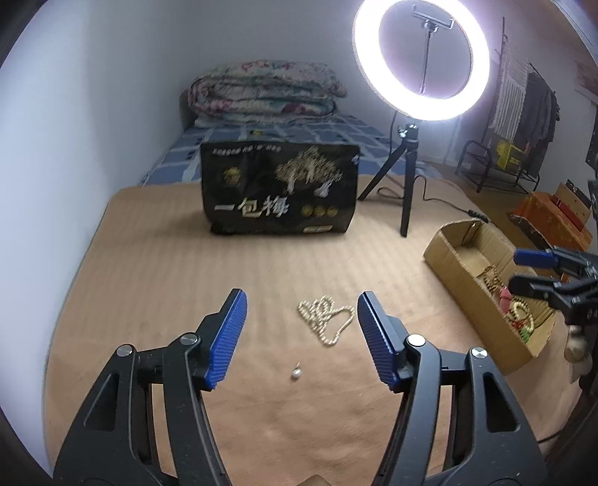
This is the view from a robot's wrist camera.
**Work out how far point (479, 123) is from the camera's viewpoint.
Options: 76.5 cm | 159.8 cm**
159.8 cm

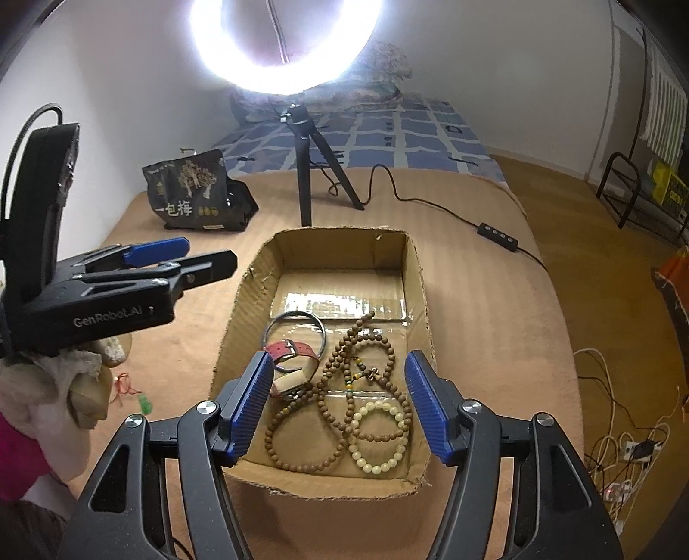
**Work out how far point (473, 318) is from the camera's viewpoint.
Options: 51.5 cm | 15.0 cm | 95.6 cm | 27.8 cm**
27.8 cm

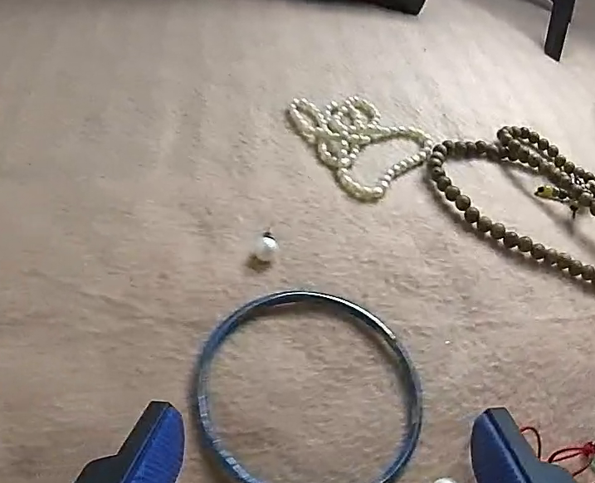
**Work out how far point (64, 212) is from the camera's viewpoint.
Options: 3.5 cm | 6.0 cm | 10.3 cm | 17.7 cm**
17.7 cm

